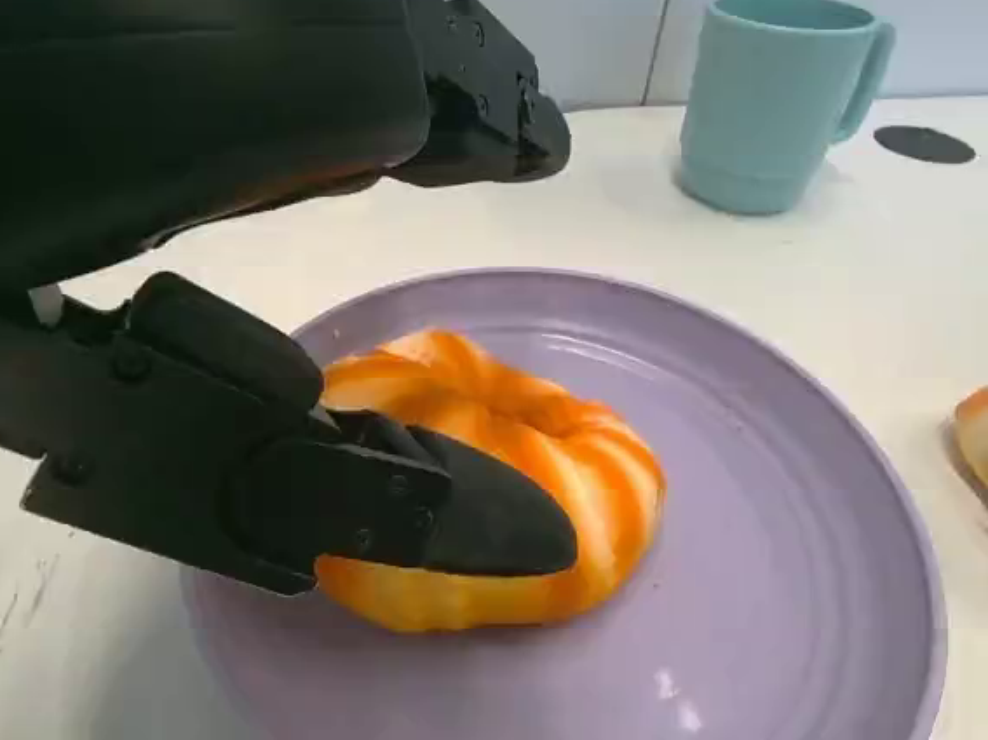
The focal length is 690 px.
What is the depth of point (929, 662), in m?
0.157
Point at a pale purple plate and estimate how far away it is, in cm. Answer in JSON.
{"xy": [781, 610], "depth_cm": 18.7}
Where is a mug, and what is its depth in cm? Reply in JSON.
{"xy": [791, 65], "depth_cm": 30.0}
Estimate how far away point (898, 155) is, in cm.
41.6
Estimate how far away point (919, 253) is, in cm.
33.6
